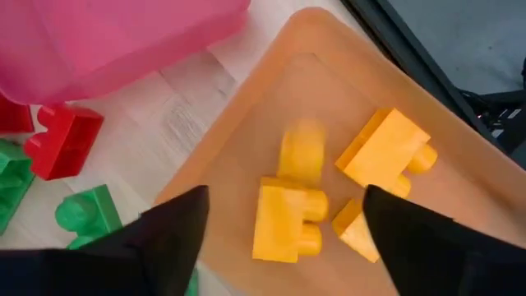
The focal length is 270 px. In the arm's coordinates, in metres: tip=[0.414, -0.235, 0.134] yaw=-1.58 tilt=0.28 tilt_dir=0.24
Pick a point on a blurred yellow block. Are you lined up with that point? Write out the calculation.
Blurred yellow block: pixel (302, 152)
Where the gripper would land: (285, 158)
Gap right in the picture: about 0.015 m
Gap up in the picture: about 0.006 m
Picture right, in the arm's axes = (cos(yaw), sin(yaw)) = (cos(-1.58), sin(-1.58)) = (-0.009, -1.000)
Picture up, in the arm's axes = (-sin(yaw), cos(yaw)) = (1.000, -0.009)
Move = gap right * picture right + gap up * picture up = 0.015 * (-0.009, -1.000) + 0.006 * (1.000, -0.009) = (0.006, -0.015) m
Target = tip + move = (0.414, -0.235) + (0.006, -0.015) = (0.420, -0.250) m
Distance to move = sqrt(0.006^2 + (-0.015)^2) = 0.016 m
Lined up (within 0.02 m)? 0.016 < 0.02, so yes
